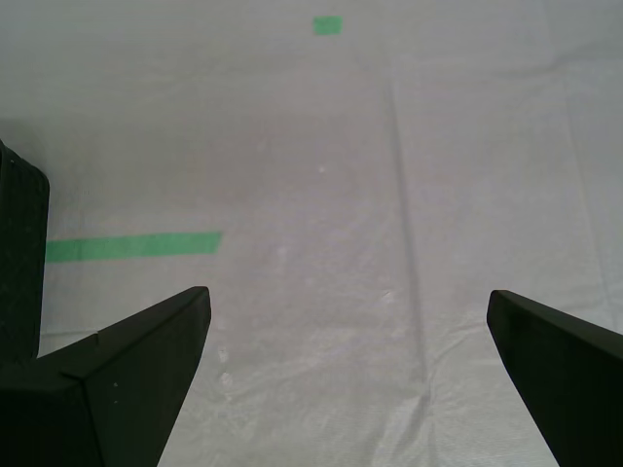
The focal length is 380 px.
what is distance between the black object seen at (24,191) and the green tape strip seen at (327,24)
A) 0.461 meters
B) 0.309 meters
B
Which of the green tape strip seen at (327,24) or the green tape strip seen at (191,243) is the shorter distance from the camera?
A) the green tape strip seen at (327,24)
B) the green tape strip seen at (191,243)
B
